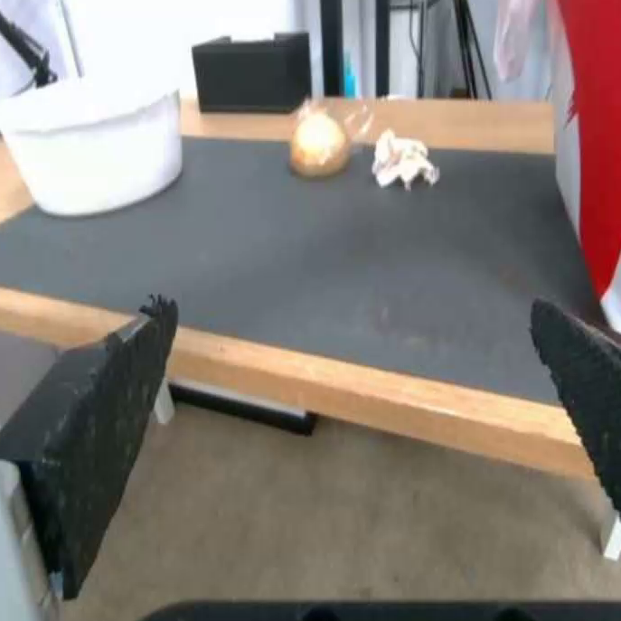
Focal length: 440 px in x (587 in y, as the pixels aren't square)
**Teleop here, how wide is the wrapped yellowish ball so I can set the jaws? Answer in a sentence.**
The width across the wrapped yellowish ball works out to 7.5 centimetres.

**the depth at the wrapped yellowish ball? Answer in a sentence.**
The range from the camera to the wrapped yellowish ball is 54.8 centimetres.

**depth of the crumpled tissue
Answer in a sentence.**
As far as I can tell, the crumpled tissue is 52.5 centimetres from the camera.

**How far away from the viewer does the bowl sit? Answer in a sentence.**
As far as I can tell, the bowl is 48.7 centimetres from the camera.

